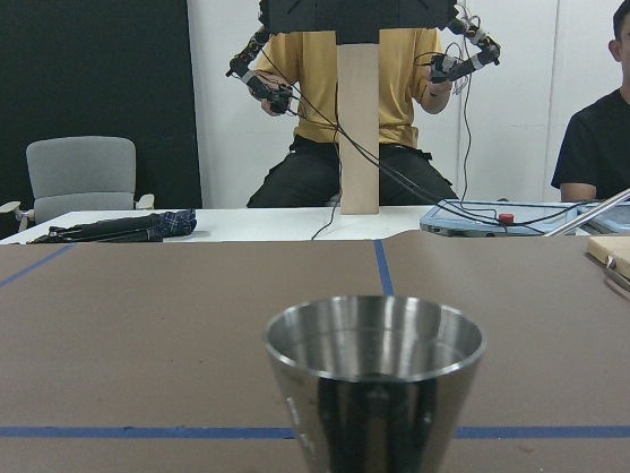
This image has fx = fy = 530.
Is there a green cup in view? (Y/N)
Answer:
N
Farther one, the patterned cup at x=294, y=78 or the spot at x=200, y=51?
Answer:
I'd need a view that shows the patterned cup, and this one doesn't.
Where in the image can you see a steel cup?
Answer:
x=372, y=389
